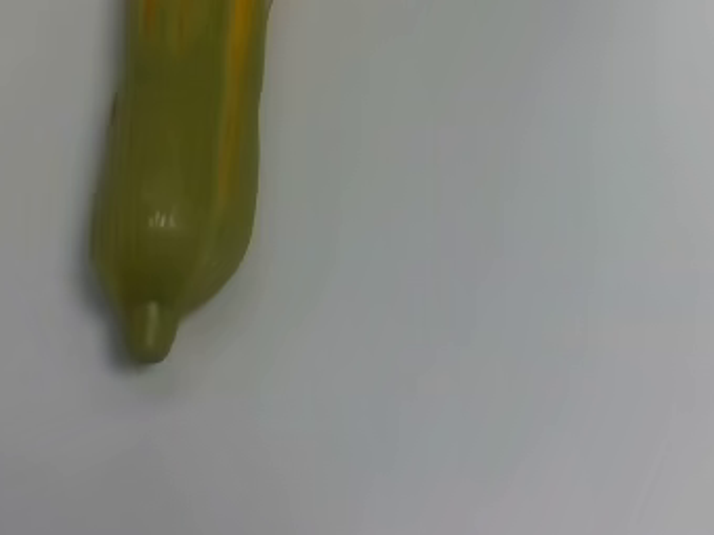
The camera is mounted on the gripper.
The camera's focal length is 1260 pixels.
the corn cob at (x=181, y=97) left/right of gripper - left
